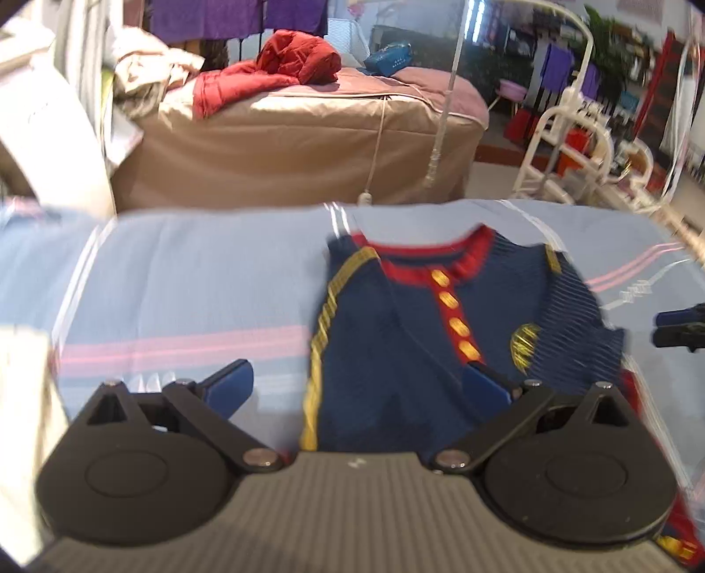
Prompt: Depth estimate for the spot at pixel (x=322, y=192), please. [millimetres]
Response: Roughly 1092 mm.

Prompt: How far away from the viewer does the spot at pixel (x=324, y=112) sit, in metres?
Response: Roughly 0.90 m.

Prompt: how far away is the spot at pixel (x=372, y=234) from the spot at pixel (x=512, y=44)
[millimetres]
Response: Roughly 3930 mm.

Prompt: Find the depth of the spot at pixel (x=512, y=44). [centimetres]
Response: Roughly 267 cm.

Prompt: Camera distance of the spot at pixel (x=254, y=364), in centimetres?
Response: Roughly 24 cm.

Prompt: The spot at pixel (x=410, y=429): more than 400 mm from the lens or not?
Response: No.

